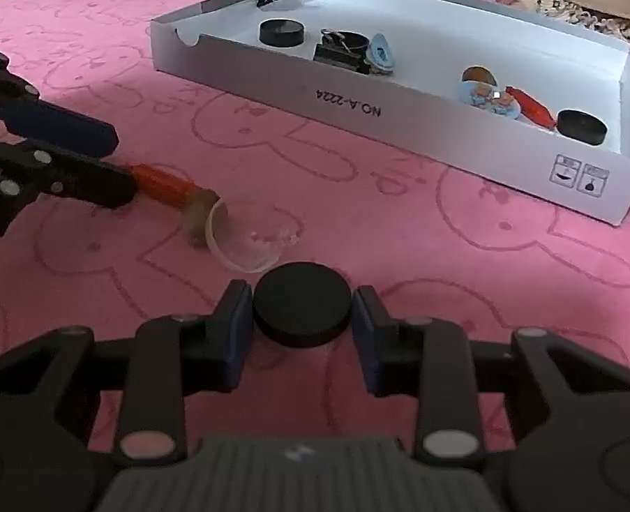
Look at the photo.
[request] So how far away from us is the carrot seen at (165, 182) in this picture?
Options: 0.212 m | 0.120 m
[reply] 0.212 m
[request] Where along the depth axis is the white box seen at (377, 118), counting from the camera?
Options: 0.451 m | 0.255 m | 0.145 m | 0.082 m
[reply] 0.255 m
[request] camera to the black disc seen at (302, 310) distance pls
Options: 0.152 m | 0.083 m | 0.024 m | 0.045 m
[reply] 0.152 m
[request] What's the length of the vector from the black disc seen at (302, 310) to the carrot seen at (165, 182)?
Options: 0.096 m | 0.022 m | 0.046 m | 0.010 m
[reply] 0.096 m
